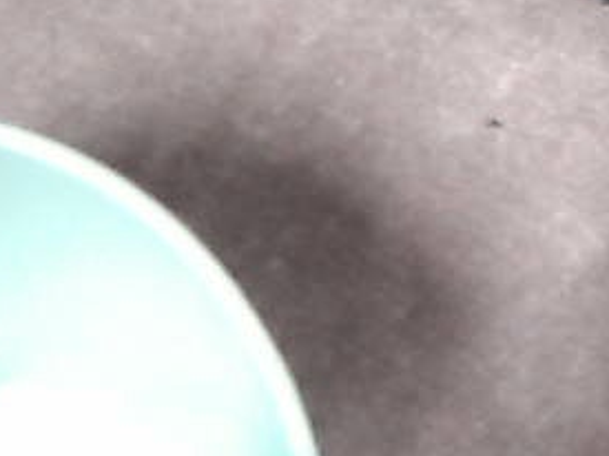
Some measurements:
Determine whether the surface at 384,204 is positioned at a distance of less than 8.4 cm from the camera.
no
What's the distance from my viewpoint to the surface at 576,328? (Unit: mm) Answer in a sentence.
The distance between the lens and the surface at 576,328 is 162 mm.
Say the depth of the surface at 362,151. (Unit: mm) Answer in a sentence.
The camera is separated from the surface at 362,151 by 174 mm.
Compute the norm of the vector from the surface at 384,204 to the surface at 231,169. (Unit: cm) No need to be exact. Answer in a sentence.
From the surface at 384,204 to the surface at 231,169 it is 3 cm.
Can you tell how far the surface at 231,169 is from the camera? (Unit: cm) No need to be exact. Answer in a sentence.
The surface at 231,169 lies at roughly 18 cm from the camera.
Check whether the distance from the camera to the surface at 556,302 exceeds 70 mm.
yes
